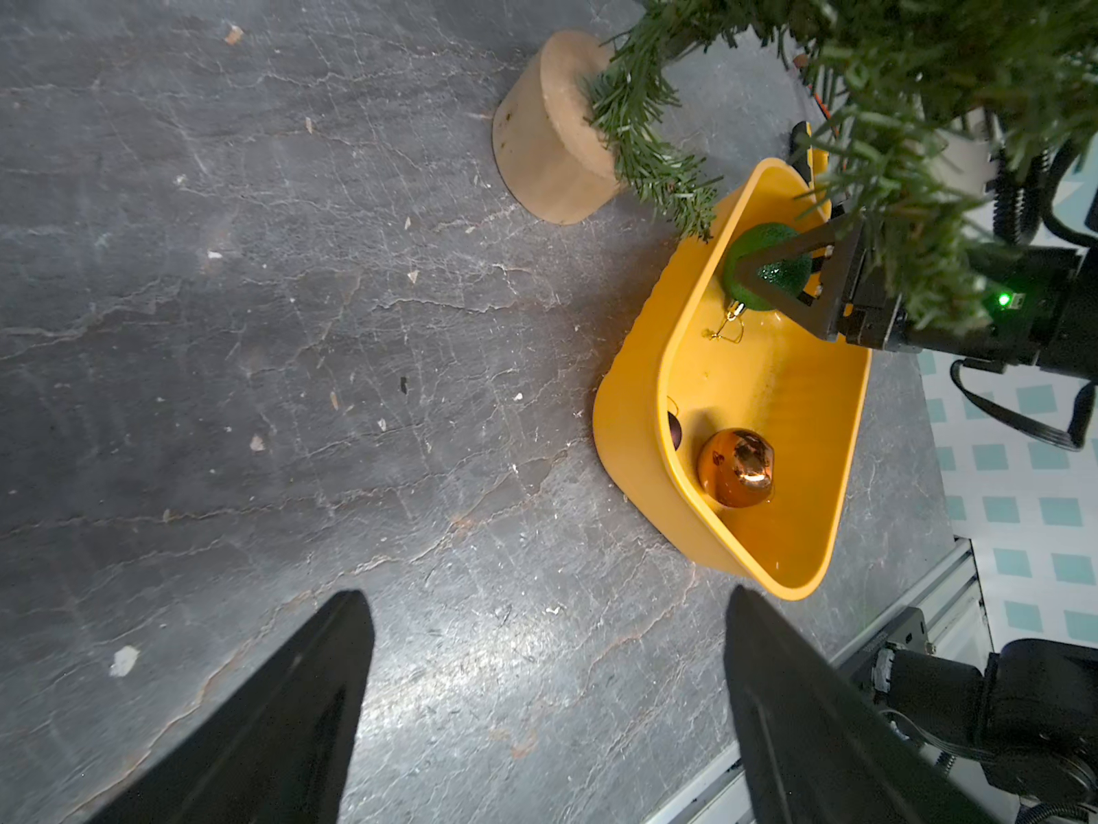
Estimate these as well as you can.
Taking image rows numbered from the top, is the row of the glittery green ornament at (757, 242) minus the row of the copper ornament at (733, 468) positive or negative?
negative
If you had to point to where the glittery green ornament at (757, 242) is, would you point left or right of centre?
right
